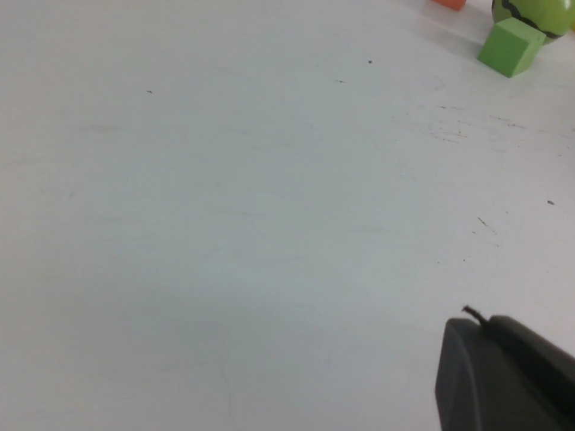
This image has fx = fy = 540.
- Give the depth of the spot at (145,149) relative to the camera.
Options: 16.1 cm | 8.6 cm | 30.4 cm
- 30.4 cm
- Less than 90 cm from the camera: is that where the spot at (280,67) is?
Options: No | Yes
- Yes
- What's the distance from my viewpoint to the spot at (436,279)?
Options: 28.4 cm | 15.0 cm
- 28.4 cm
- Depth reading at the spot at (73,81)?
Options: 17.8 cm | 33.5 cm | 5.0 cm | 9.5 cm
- 33.5 cm
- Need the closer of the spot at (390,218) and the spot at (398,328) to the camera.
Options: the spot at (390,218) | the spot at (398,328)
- the spot at (398,328)
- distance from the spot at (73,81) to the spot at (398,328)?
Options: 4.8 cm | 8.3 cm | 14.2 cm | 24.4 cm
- 24.4 cm
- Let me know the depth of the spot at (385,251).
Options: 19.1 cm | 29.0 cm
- 29.0 cm
